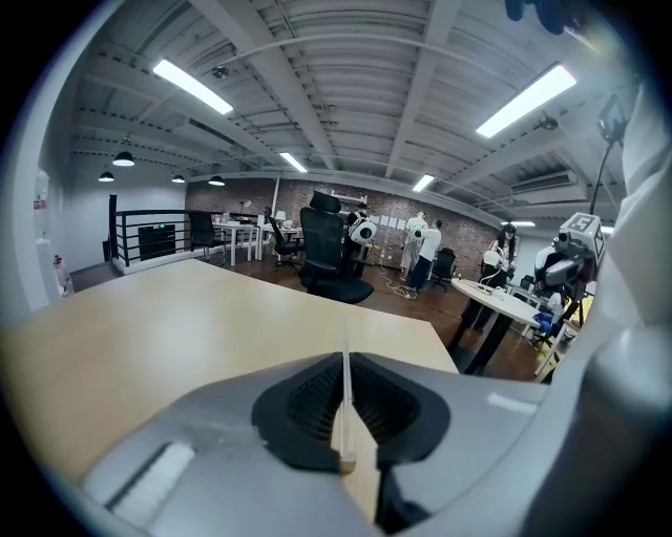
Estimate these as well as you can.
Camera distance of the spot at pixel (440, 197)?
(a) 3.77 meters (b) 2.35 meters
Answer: (a) 3.77 meters
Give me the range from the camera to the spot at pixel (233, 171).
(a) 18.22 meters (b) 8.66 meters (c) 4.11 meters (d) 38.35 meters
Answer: (c) 4.11 meters
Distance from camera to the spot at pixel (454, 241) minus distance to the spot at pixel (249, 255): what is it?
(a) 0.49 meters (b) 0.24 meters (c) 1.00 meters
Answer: (c) 1.00 meters
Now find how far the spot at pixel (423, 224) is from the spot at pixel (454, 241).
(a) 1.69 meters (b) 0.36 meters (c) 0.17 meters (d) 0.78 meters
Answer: (a) 1.69 meters
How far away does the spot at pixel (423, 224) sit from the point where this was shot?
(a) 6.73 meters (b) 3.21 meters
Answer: (b) 3.21 meters
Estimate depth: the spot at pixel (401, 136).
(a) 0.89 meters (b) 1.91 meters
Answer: (b) 1.91 meters
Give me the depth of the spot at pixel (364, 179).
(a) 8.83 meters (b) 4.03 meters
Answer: (b) 4.03 meters
